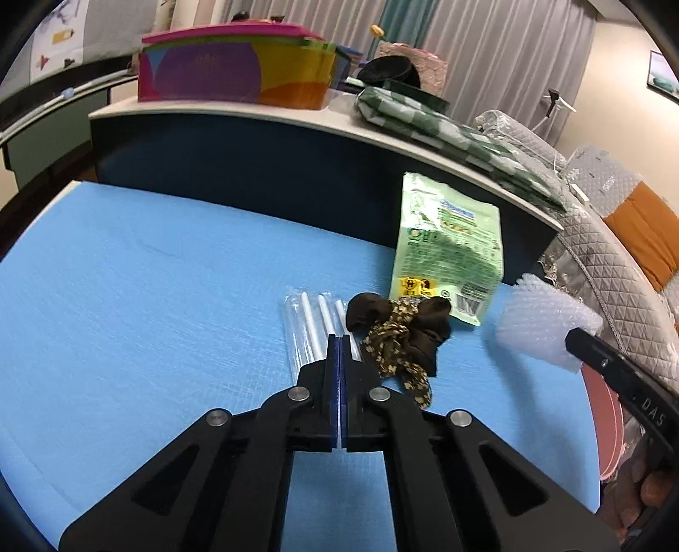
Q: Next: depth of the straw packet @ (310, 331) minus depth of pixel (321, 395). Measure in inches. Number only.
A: 3.3
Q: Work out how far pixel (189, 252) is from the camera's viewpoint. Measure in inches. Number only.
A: 7.4
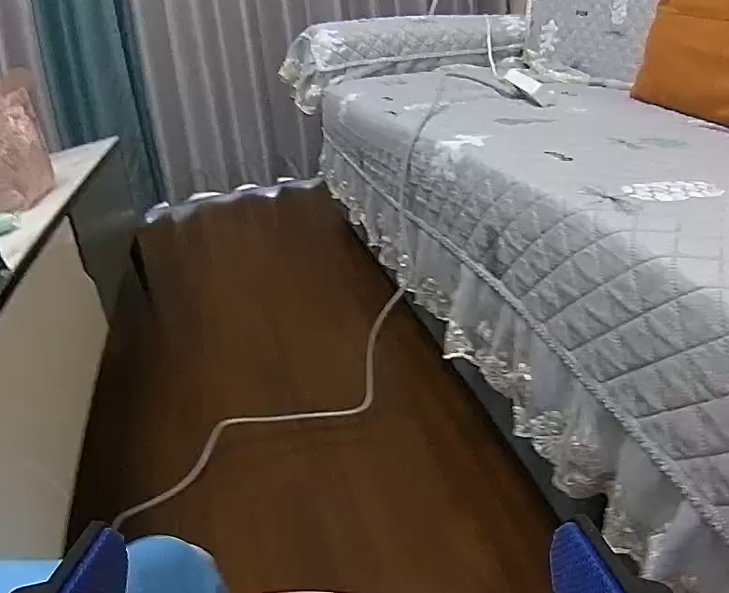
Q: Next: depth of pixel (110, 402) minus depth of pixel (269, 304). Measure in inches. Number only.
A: -11.1
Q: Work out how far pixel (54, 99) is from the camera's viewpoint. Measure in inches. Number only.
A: 68.4
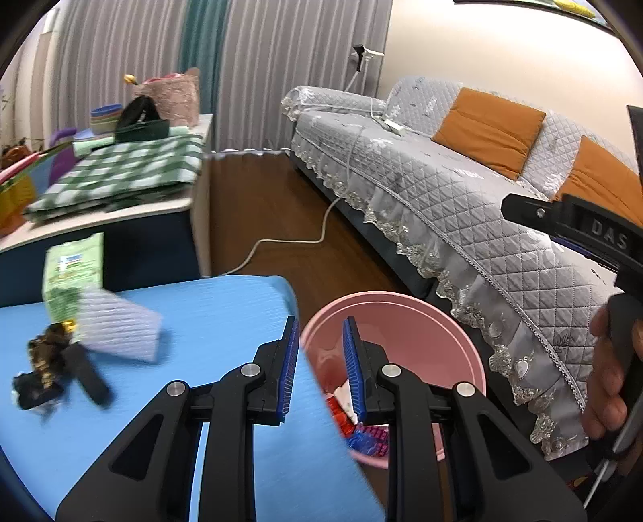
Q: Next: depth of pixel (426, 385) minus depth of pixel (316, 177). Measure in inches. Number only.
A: -42.9
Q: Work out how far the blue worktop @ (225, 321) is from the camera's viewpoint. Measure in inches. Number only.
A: 9.3
